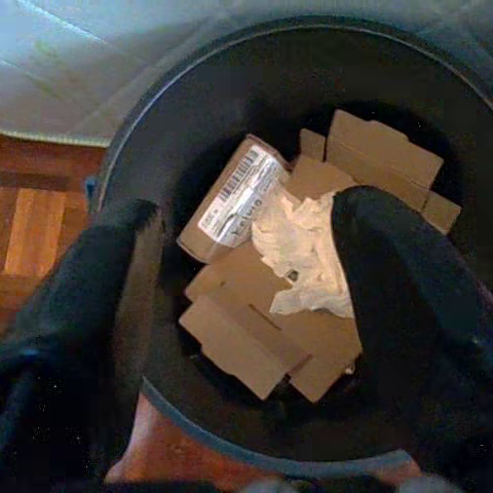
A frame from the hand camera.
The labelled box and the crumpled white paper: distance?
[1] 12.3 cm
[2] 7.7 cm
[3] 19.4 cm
2

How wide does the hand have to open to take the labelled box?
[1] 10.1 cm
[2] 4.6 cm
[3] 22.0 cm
2

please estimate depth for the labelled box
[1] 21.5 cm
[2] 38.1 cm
2

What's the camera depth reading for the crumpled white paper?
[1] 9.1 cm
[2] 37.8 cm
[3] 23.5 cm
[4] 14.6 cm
2

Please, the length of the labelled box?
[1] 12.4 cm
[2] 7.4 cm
1

